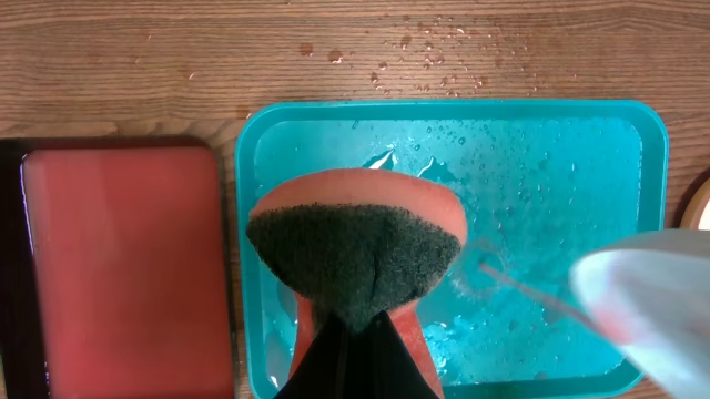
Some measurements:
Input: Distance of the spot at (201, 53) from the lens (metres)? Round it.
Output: roughly 0.32m
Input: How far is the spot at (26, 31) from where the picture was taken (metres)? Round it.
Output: roughly 0.31m
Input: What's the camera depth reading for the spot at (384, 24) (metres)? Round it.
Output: roughly 0.33m
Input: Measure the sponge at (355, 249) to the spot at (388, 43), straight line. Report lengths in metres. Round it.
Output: roughly 0.30m
